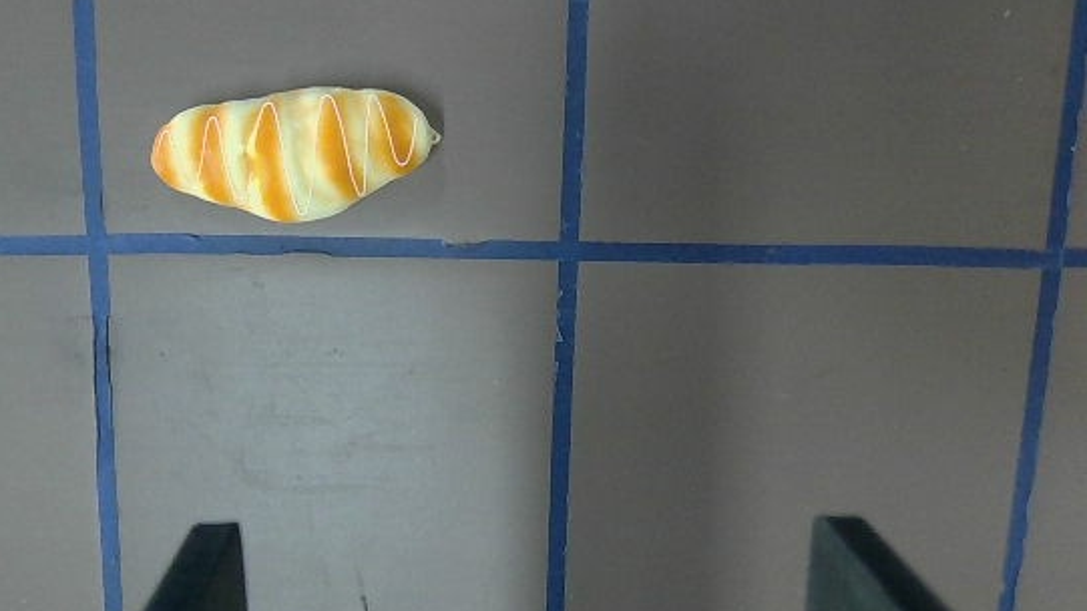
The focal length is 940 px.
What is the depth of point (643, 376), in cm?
48.6
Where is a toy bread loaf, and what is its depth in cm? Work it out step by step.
Location: (290, 157)
Opposite edges: (164, 178), (435, 132)
Size in the image = √((435 - 164)² + (178 - 132)²) = 275 px
True size ≈ 13.2 cm
Depth = focal length × true size / size in the image = 940 × 13.2 / 275 = 45.1 cm
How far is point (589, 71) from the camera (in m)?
0.459
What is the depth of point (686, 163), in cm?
46.5
